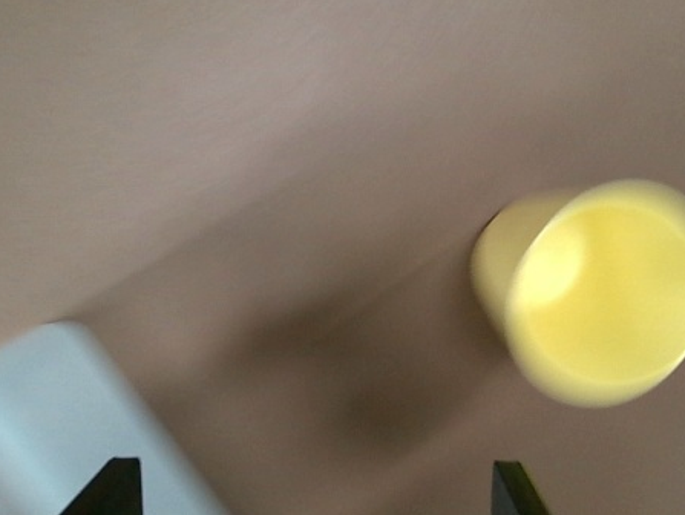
What distance separates the surface at 630,221 from the camera?
a. 75.9 cm
b. 132.8 cm
c. 24.8 cm
d. 43.4 cm
c.
Give me the depth of the surface at 111,305.
a. 39.7 cm
b. 27.1 cm
b.
how far away is the surface at 111,305 from the surface at 342,342
a. 10.7 cm
b. 22.6 cm
a.
the depth at the surface at 578,218?
a. 27.2 cm
b. 14.6 cm
a.
Would you say the surface at 181,3 or the surface at 342,342 is farther from the camera?
a. the surface at 181,3
b. the surface at 342,342
b.
In this picture, how far from the camera is the surface at 8,121?
a. 13.0 cm
b. 25.1 cm
b.
How far from the camera would you say the surface at 504,230 is?
a. 55.5 cm
b. 26.1 cm
b.
